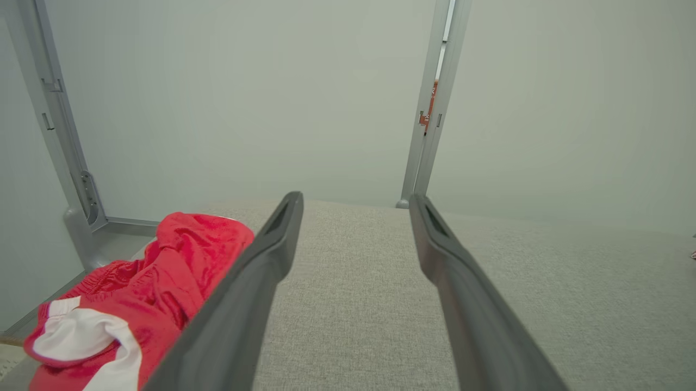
lens-to-spot at (613,105) distance: 26.1 in
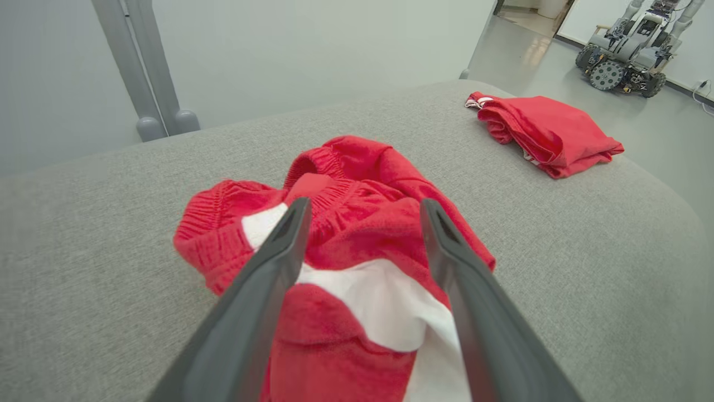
lens-to-spot at (591,88) distance: 95.4 in
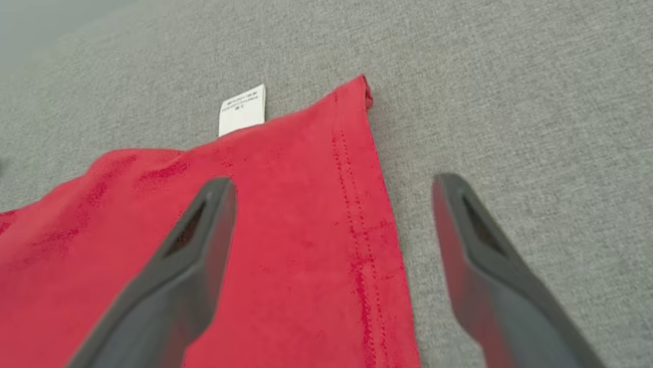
lens-to-spot at (18,291) distance: 10.3 in
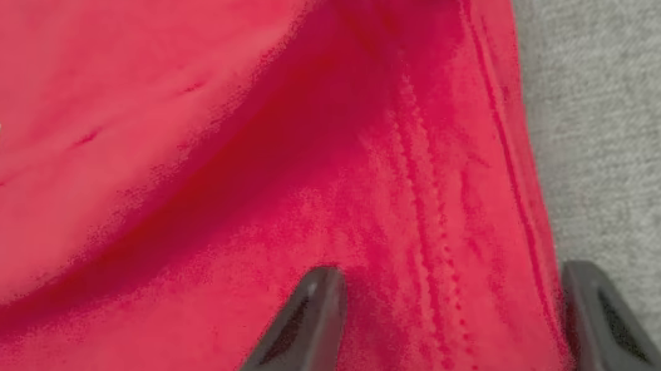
lens-to-spot at (281,350) distance: 3.6 in
